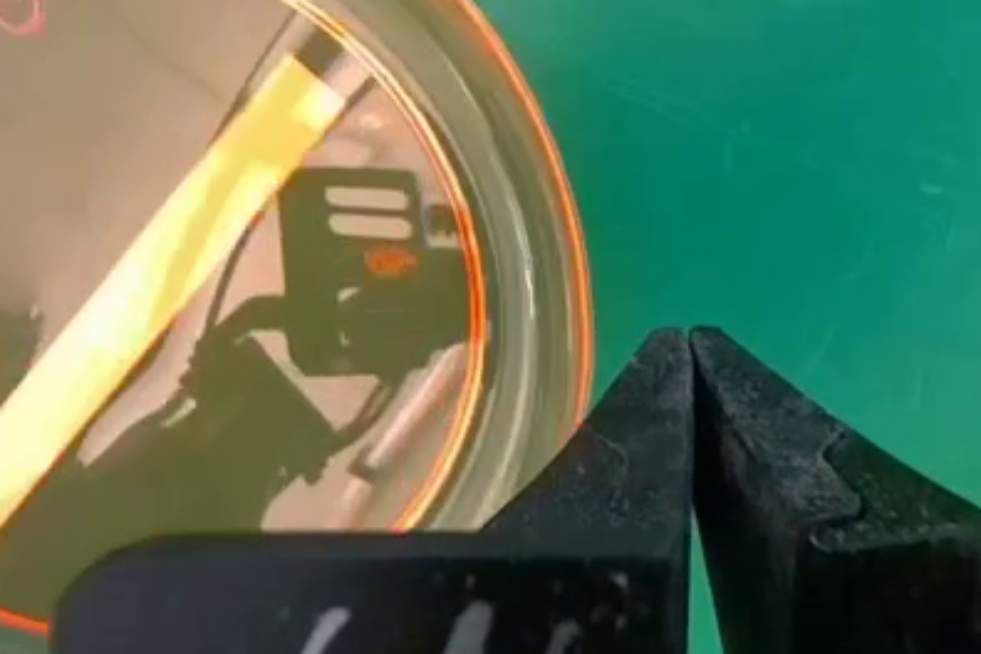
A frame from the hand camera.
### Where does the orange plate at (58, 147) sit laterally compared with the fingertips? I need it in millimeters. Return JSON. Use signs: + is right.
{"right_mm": -98}

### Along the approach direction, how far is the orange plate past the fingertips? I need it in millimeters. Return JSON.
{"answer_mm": 26}

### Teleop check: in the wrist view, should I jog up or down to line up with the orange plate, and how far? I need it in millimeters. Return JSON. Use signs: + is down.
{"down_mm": -24}

